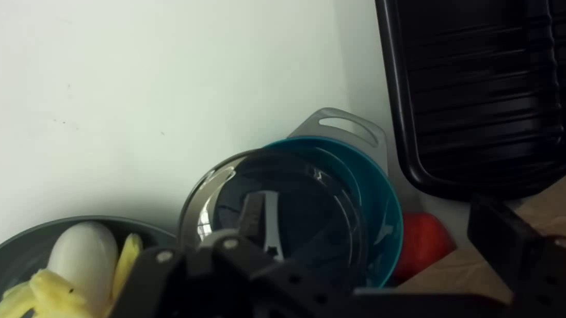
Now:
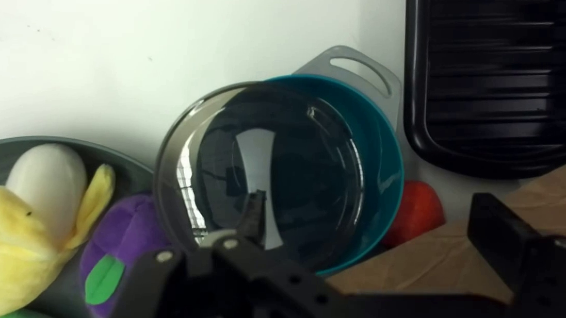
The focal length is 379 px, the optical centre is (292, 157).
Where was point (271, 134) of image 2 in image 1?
[275, 194]
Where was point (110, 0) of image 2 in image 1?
[123, 88]
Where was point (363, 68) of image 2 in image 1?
[349, 123]
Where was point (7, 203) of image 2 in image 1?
[52, 284]
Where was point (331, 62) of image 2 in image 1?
[320, 122]
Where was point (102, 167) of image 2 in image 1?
[130, 236]
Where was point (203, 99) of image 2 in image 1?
[214, 169]
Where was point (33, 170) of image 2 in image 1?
[71, 249]
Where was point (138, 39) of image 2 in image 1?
[151, 117]
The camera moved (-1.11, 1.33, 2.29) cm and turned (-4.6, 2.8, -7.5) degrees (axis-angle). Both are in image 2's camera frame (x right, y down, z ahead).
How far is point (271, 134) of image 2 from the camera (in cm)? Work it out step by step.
Match in image 1: (275, 194)
Lens distortion: small
Corrected for the turn = (275, 194) rotated by (4.6, -2.8, 7.5) degrees = (254, 160)
Shift in y = 160 - 134 = 26 px
Pixels from centre = 160 - 157 = 3 px
Depth = (focal length * move down - pixels from centre * move ahead) / shift = (379 * 1.33 - 3 * 2.29) / 26 = (504.07 - 6.87) / 26 = 497.2 / 26 = 19.1 cm
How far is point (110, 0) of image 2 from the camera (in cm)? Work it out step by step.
Match in image 1: (123, 88)
Lens distortion: small
Corrected for the turn = (123, 88) rotated by (4.6, -2.8, 7.5) degrees = (110, 30)
Shift in y = 30 - 0 = 30 px
Pixels from centre = 30 - 157 = -127 px
Depth = (focal length * move down - pixels from centre * move ahead) / shift = (379 * 1.33 - (-127) * 2.29) / 30 = (504.07 - (-290.83)) / 30 = 794.9 / 30 = 26.5 cm
